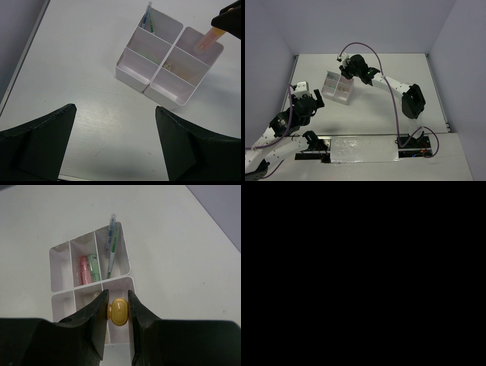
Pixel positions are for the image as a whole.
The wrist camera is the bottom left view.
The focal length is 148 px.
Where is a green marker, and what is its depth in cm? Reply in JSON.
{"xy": [93, 267], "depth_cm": 33.9}
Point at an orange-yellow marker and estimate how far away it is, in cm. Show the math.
Location: (120, 311)
Opposite edges: (117, 298), (117, 325)
Apparent size = 325 - 298 = 27 px
True size ≈ 2.2 cm
Depth = focal length * true size / apparent size = 148 * 2.2 / 27 = 12.1 cm
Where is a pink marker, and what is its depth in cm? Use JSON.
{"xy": [84, 270], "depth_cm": 34.1}
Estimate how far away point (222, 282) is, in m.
0.378
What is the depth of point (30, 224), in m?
0.379
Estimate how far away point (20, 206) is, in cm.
39.0
